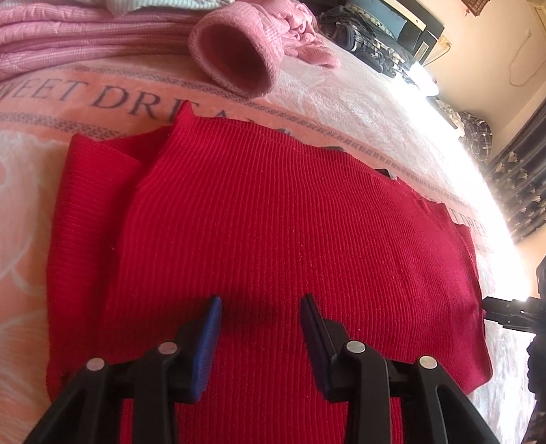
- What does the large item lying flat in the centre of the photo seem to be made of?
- It seems to be made of a soft woven or knitted fabric.
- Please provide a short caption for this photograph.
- Gripper above a red cloth on a bed
- distance from camera to the spot at pixel (335, 282)? Report lengths in cm.
- approximately 15.2 cm
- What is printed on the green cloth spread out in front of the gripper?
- The cloth is red and appears plain.
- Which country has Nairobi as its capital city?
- Nairobi is the capital city of Kenya.
- What depth does the camera see the spot at pixel (236, 52) at? Report lengths in cm.
- approximately 24.4 cm
